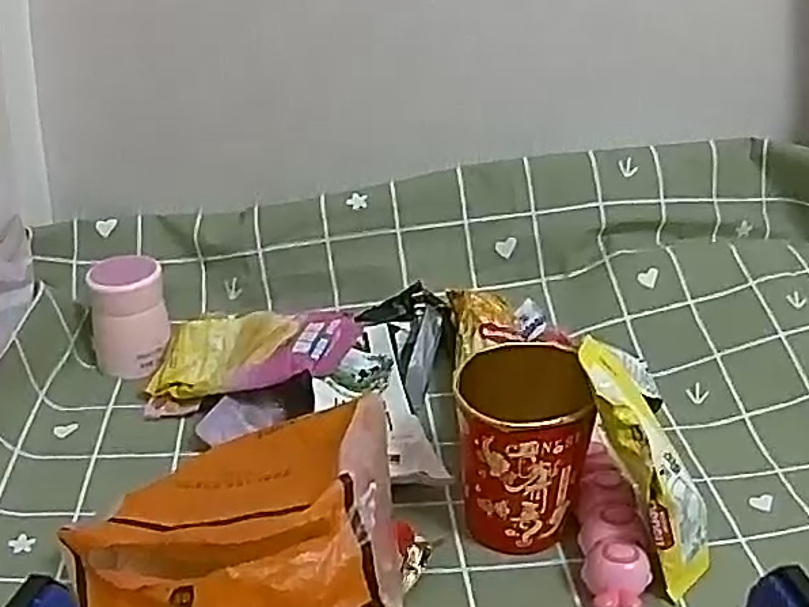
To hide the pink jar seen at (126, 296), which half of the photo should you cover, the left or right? left
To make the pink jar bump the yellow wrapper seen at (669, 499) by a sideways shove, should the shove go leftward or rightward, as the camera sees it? rightward
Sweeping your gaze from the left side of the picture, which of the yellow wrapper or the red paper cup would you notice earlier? the red paper cup
